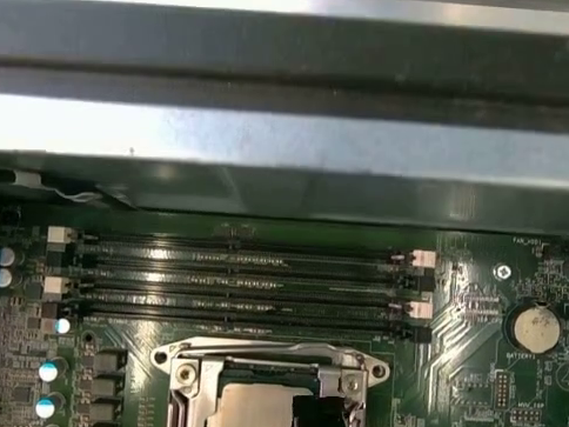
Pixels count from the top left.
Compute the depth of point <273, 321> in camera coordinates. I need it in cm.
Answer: ~19.8 cm
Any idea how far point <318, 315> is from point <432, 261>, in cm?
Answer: ~5.3 cm
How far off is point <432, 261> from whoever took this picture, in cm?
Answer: ~18.5 cm
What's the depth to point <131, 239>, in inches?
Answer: ~7.9 in
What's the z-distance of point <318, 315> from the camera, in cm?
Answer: ~19.9 cm
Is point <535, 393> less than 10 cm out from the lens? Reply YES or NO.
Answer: NO
